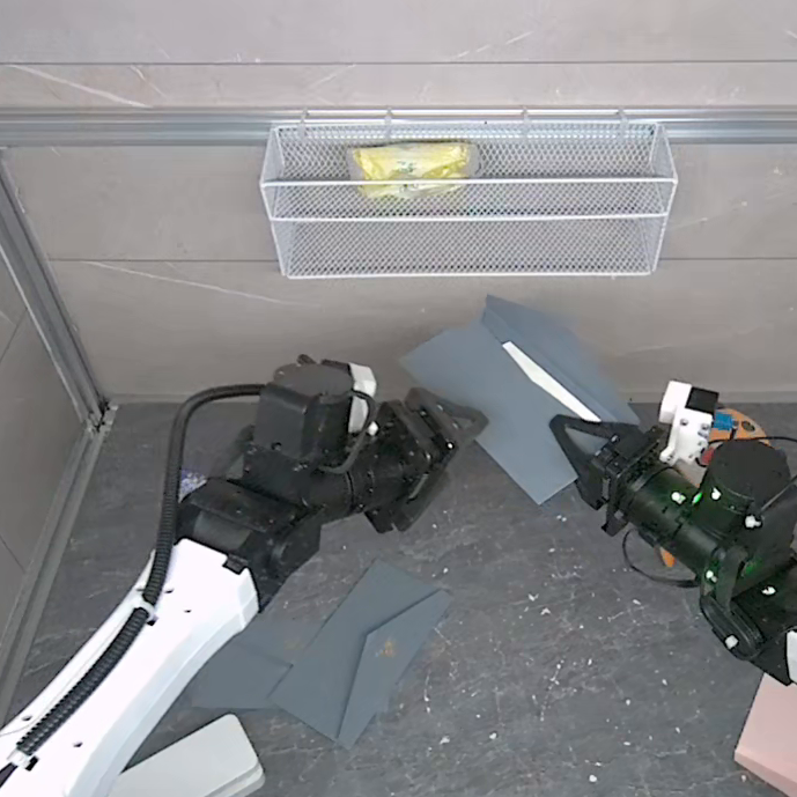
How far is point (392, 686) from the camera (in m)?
0.948
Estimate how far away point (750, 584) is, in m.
0.657
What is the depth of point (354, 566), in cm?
105.2
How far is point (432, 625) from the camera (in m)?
1.001
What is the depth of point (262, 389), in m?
0.565
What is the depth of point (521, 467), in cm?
74.2
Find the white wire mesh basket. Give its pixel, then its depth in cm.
(551, 209), 89.9 cm
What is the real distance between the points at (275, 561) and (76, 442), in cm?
84.6
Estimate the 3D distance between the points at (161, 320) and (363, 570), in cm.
44.5
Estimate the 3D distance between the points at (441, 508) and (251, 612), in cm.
58.0
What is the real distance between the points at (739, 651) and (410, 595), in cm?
47.1
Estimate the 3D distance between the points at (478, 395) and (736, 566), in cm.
28.8
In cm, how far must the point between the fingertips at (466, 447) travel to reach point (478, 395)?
6.1
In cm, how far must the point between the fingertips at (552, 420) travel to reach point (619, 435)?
6.8
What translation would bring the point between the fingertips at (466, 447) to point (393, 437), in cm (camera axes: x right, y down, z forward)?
-6.0, -0.5, -8.5
